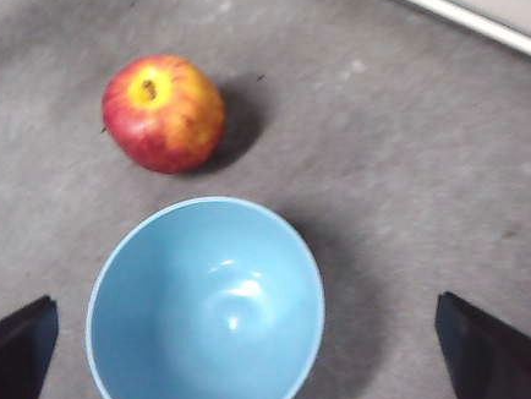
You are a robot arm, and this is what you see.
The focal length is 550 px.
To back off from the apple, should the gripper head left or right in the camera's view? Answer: right
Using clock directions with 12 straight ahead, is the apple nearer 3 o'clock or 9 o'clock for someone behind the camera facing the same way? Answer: 9 o'clock
